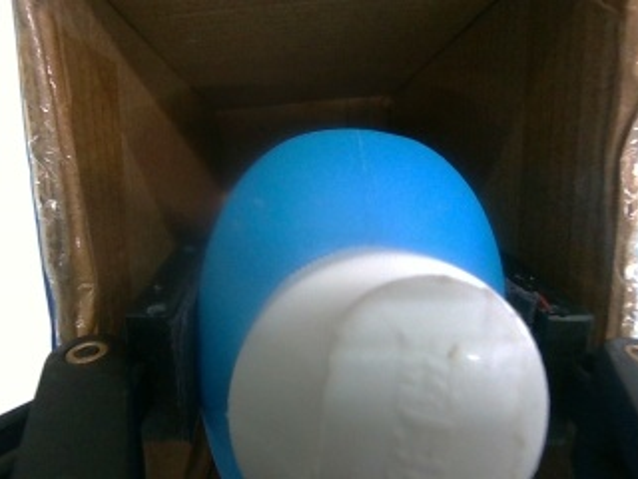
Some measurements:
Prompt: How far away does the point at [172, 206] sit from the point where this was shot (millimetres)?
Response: 117

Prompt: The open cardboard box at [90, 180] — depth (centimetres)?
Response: 6

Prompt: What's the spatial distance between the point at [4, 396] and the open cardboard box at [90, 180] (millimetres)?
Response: 261

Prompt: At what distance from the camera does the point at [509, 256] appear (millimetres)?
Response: 92

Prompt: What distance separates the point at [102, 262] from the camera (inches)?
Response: 3

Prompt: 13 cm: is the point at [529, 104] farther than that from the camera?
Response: No

